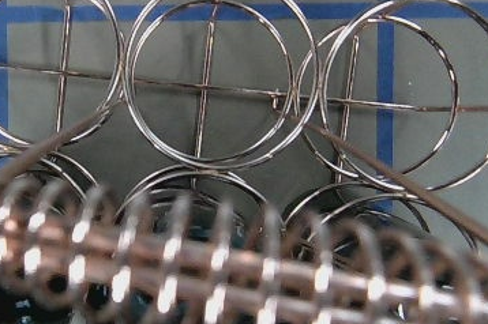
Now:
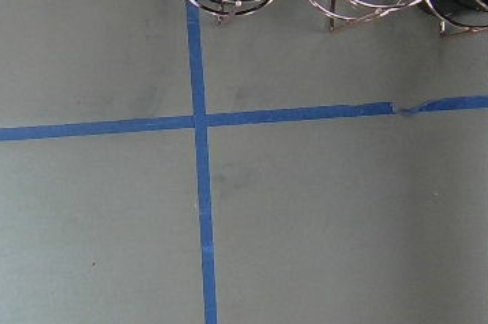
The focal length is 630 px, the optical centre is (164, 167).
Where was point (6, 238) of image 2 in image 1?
out of view
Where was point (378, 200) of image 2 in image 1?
out of view
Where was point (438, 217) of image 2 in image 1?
out of view
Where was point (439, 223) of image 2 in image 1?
out of view
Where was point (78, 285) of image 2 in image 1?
out of view
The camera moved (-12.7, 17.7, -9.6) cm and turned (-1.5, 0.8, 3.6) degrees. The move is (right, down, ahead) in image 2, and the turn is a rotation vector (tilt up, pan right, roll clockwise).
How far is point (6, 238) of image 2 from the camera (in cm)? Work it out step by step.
Match in image 1: out of view, so can't triangulate
Depth by eye ≈ 50.9 cm
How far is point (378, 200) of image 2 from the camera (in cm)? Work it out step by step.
Match in image 1: out of view, so can't triangulate
Depth by eye ≈ 51.0 cm
